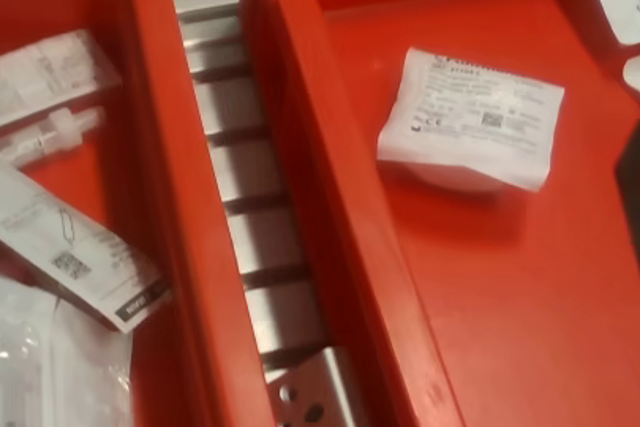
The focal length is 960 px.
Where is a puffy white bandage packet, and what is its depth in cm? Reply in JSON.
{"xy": [470, 127], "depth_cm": 40.8}
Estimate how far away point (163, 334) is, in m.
0.40
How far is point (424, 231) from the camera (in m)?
0.43
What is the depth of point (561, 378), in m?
0.39
